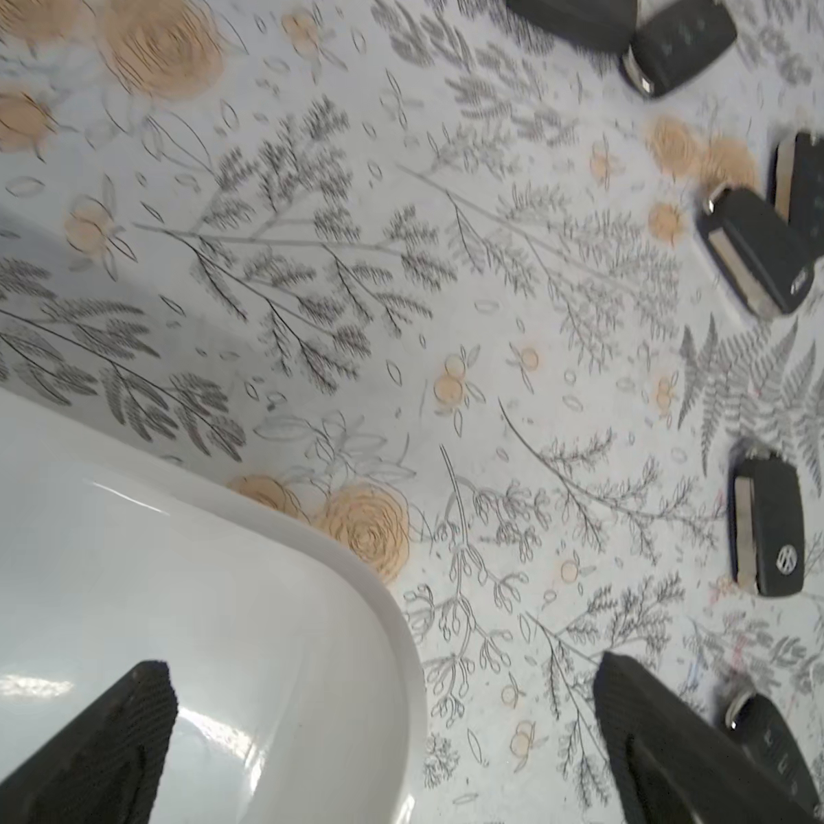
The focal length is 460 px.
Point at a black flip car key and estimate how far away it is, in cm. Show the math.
Pixel: (805, 181)
Endpoints: (800, 236), (811, 133)
Apparent size = √((811 − 800)² + (236 − 133)²) = 104 px
True size ≈ 5.5 cm
Depth = focal length × true size ÷ apparent size = 460 × 5.5 ÷ 104 = 24.3 cm
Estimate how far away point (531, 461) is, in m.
0.20
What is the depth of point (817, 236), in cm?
25.0
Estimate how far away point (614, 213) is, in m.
0.23
